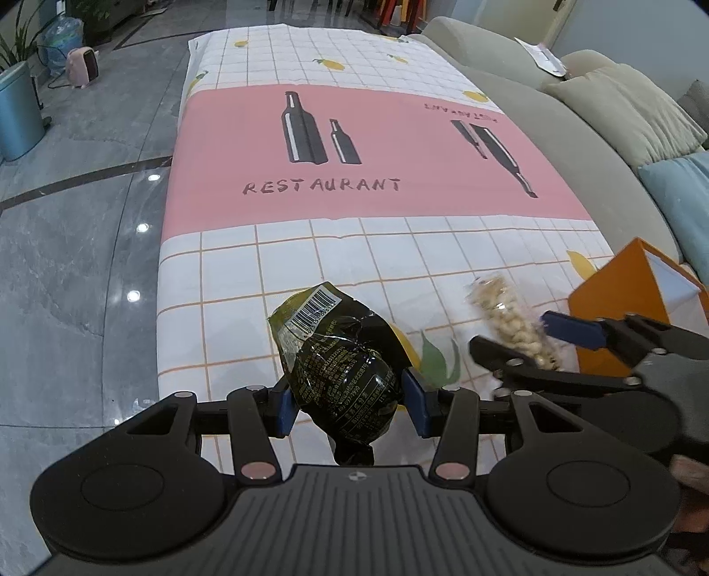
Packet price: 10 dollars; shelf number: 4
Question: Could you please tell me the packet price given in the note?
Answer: The packet price is 10 dollars.

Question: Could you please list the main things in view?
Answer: Gripper, dark snack packet, clear packet, orange box, tablecloth, sofa, cushions

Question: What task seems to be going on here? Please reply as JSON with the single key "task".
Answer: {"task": "picking up or moving a dark snack packet with a gripper"}

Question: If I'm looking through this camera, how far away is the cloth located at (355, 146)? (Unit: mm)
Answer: around 362 mm

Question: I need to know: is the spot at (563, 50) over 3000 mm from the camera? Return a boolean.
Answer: false

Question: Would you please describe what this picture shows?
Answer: A black gripper holds a dark, shiny packet over a table with a pink and white checked cover, beside a light-coloured sofa with cushions.

